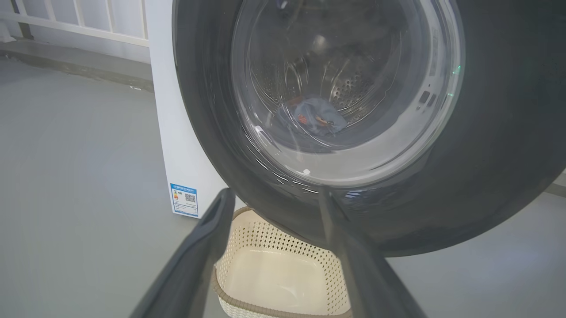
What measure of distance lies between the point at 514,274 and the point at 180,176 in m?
1.09

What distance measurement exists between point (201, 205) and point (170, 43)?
382 millimetres

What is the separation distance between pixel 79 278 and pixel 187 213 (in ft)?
0.81

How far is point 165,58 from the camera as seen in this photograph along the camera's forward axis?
35.6cm

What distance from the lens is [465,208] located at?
238mm

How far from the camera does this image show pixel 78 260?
0.42m

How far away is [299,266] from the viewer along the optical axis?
53.4cm

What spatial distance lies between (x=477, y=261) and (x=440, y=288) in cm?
24.4

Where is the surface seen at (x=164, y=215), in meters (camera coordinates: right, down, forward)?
(-0.311, 0.161, 0.562)

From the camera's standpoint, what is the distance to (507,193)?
20.2 centimetres

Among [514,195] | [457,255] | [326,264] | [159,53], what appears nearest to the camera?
[514,195]

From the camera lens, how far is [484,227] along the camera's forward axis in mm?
214

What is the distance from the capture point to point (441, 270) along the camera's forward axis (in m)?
0.62

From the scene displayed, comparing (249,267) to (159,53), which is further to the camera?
(249,267)

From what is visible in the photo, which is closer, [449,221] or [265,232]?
[449,221]

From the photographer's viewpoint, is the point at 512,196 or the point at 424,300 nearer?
the point at 512,196

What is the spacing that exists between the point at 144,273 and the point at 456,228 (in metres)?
0.55

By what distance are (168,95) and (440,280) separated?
82.9 centimetres

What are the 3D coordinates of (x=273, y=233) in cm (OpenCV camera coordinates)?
(-2.7, 20.3, 54.9)

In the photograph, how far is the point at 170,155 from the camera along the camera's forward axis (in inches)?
19.22

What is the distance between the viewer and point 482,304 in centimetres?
56.0

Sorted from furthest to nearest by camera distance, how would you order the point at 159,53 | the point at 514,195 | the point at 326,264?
the point at 326,264, the point at 159,53, the point at 514,195

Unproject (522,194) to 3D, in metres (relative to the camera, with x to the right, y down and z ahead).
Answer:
(0.223, 0.038, 0.192)
